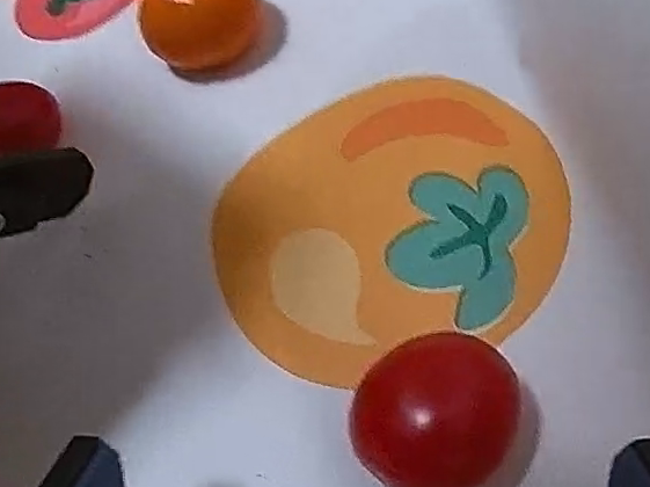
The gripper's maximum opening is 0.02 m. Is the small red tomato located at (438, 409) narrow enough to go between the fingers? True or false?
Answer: False.
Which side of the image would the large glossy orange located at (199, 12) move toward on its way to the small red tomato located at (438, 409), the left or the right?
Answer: Right.
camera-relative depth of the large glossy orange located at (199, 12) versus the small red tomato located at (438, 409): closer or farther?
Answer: Farther.
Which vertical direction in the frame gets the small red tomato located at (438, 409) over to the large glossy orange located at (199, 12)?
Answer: Up.
